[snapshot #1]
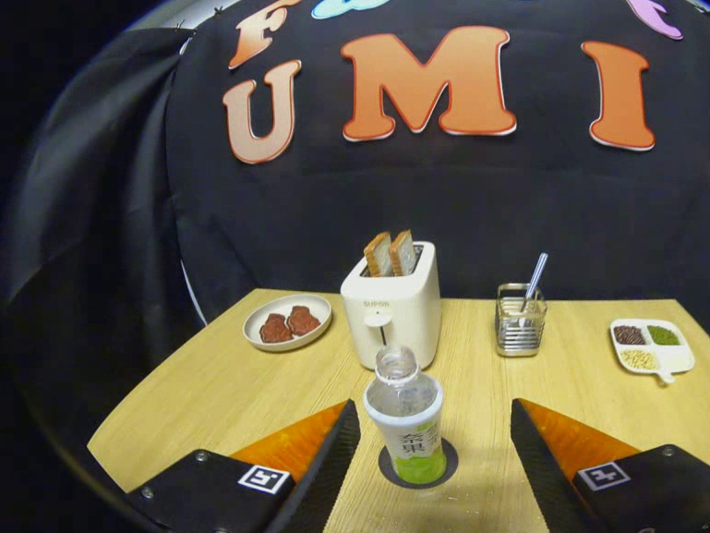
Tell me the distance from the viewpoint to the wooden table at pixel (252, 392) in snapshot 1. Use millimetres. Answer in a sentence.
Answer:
Looking through the camera, the wooden table at pixel (252, 392) in snapshot 1 is about 429mm away.
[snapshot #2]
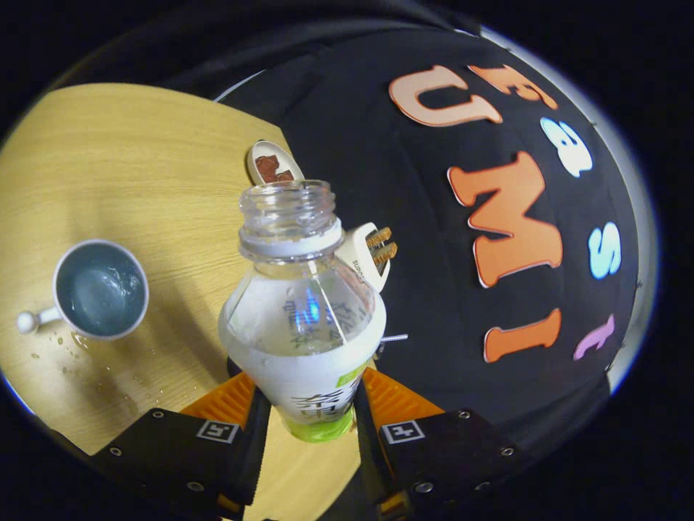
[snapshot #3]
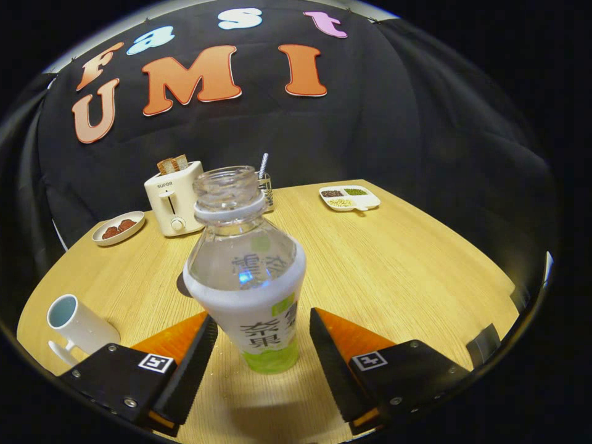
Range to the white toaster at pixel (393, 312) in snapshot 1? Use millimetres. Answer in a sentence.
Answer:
The photo places the white toaster at pixel (393, 312) in snapshot 1 at a depth of 373mm.
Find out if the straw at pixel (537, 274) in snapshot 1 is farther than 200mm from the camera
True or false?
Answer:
True
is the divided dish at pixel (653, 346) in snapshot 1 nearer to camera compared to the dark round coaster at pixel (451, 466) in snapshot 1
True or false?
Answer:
False
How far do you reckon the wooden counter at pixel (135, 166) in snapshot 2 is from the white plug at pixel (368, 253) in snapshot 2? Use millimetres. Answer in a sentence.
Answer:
The white plug at pixel (368, 253) in snapshot 2 lies at a distance from the wooden counter at pixel (135, 166) in snapshot 2 of about 412mm.
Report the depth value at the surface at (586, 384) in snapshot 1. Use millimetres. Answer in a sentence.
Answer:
From the look of it, the surface at (586, 384) in snapshot 1 is 292mm from the camera.
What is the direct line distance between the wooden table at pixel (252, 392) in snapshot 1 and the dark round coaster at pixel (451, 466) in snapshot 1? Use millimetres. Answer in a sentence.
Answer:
The wooden table at pixel (252, 392) in snapshot 1 and the dark round coaster at pixel (451, 466) in snapshot 1 are 324mm apart.
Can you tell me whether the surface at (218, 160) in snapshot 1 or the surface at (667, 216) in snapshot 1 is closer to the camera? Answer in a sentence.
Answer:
Checking the surface at (218, 160) in snapshot 1 against the surface at (667, 216) in snapshot 1, the one with less depth is the surface at (667, 216) in snapshot 1.
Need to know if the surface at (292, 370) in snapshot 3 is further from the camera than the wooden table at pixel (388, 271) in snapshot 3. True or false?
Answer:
False
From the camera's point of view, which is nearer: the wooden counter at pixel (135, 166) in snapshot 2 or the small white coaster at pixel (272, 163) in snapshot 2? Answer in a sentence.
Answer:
Comparing the wooden counter at pixel (135, 166) in snapshot 2 with the small white coaster at pixel (272, 163) in snapshot 2, the nearer to the camera is the wooden counter.
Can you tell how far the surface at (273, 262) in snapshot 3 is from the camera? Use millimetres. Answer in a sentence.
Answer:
The estimated depth of the surface at (273, 262) in snapshot 3 from the camera is 87mm.
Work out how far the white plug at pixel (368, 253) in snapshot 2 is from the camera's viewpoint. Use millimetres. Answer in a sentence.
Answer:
The z-distance from the camera to the white plug at pixel (368, 253) in snapshot 2 is 418mm.
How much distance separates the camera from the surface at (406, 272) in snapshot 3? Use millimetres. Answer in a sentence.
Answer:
From where the picture was taken, the surface at (406, 272) in snapshot 3 is about 271mm away.
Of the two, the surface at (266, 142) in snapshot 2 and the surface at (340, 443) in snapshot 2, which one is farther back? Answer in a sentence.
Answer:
Between the surface at (340, 443) in snapshot 2 and the surface at (266, 142) in snapshot 2, the one that lies farther from the camera is the surface at (266, 142) in snapshot 2.
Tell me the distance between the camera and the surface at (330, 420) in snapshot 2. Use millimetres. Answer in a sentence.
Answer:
The surface at (330, 420) in snapshot 2 appears at a camera distance of 106mm.
